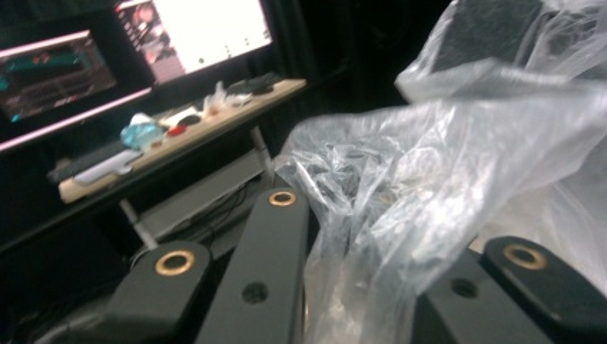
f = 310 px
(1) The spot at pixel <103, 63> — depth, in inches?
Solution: 48.8 in.
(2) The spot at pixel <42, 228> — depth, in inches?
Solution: 30.2 in.
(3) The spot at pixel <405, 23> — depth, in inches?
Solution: 49.6 in.
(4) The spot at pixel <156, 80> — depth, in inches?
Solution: 53.7 in.
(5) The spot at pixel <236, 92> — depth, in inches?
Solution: 55.4 in.
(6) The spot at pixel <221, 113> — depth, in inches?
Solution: 49.4 in.
